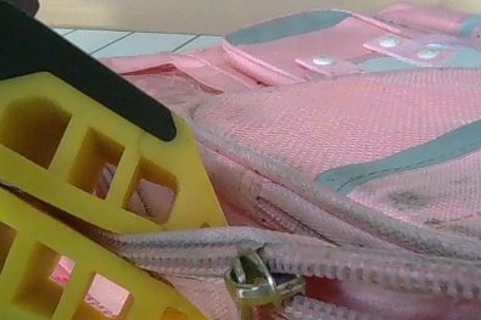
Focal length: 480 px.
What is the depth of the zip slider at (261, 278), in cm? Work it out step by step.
Real span ≈ 1.0 cm
Edges: (247, 250), (278, 310)
Span in the image = √((278 − 247)² + (310 − 250)²) = 68 px
Depth = focal length × real span ÷ span in the image = 480 × 1.0 ÷ 68 = 7.1 cm
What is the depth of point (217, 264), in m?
0.081
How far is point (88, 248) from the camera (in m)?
0.085
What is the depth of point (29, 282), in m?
0.084
